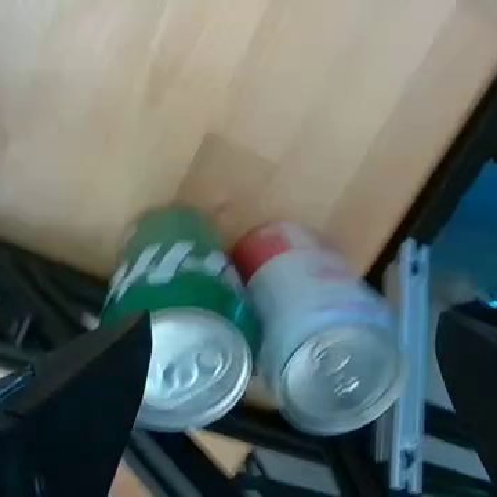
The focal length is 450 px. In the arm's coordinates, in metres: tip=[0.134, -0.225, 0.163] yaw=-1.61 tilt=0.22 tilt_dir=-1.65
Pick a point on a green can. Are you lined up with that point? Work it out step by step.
Green can: at (174, 280)
Where the gripper would land: (194, 186)
Error right in the picture ≈ -0.020 m
Error up in the picture ≈ -0.016 m
Picture right, in the arm's axes = (cos(yaw), sin(yaw)) = (cos(-1.61), sin(-1.61)) = (-0.039, -0.999)
Picture up, in the arm's axes = (-sin(yaw), cos(yaw)) = (0.999, -0.039)
Move = error right × picture right + error up × picture up = -0.020 × (-0.039, -0.999) + (-0.016) × (0.999, -0.039) = (-0.015, 0.021) m
Goal = tip + move = (0.134, -0.225) + (-0.015, 0.021) = (0.119, -0.204) m
Length of the move = √((-0.015)² + 0.021²) = 0.026 m
Lined up (within 0.02 m)? 0.026 ≥ 0.02, so no
